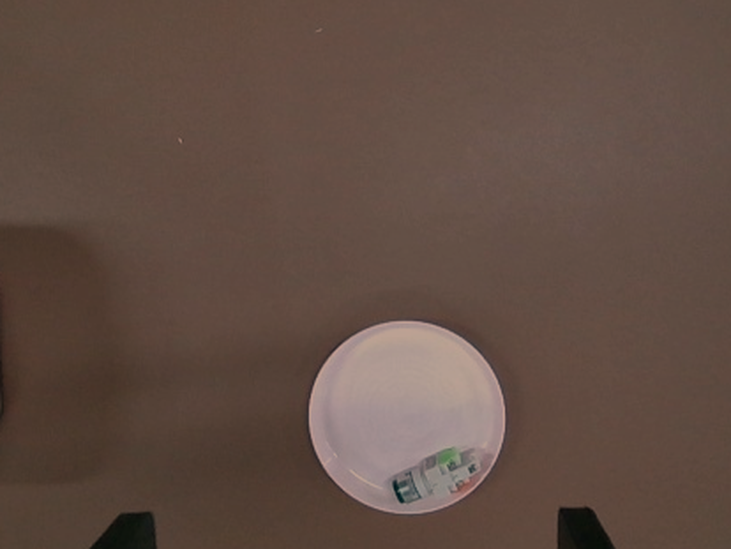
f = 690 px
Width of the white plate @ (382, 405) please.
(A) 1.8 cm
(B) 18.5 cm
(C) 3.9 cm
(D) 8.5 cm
B
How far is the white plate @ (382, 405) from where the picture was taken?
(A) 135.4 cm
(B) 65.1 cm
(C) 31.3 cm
B
